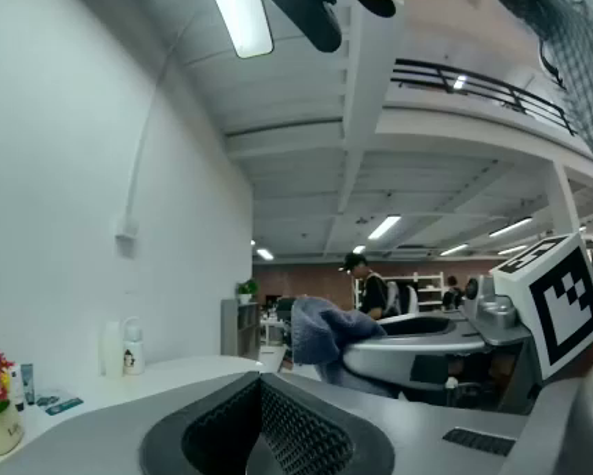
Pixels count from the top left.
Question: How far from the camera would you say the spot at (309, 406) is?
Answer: 6.5 cm

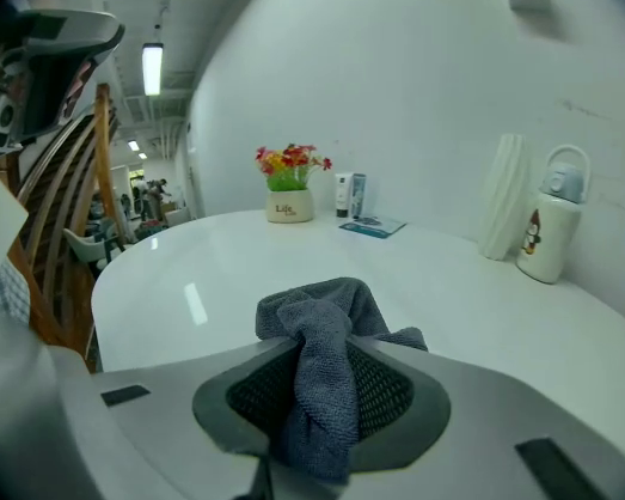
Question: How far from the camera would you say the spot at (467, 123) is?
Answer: 24.4 cm

